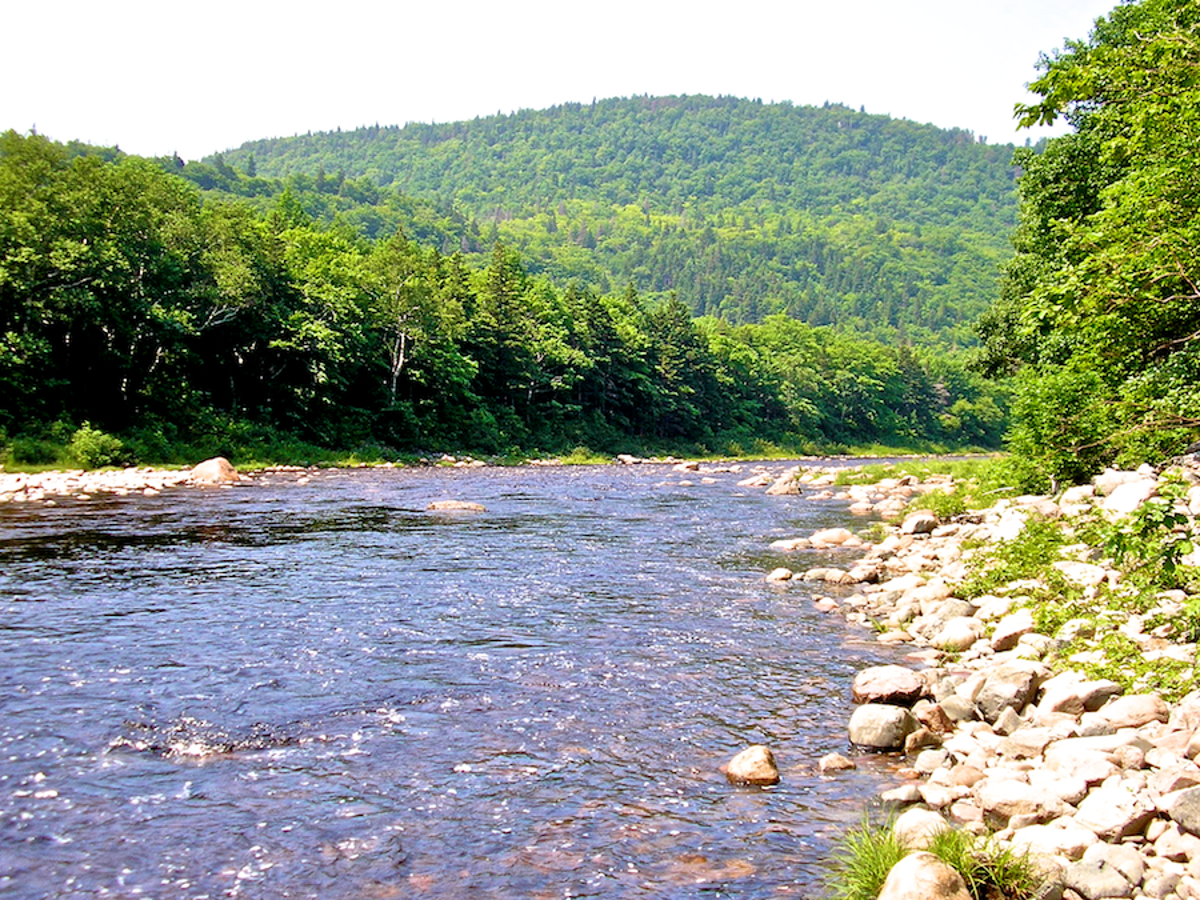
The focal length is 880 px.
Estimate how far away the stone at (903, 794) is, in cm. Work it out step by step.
Edge pixels: (880, 799), (920, 792)
True size ~ 36.4 cm
Apparent size = sqrt((920 - 880)**2 + (799 - 792)**2) = 41 px
Depth = focal length * true size / apparent size = 880 * 36.4 / 41 = 781.3 cm
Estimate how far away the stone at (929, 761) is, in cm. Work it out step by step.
Edge pixels: (913, 764), (949, 764)
True size ~ 35.8 cm
Apparent size = 949 - 913 = 36 px
Depth = focal length * true size / apparent size = 880 * 35.8 / 36 = 875.1 cm
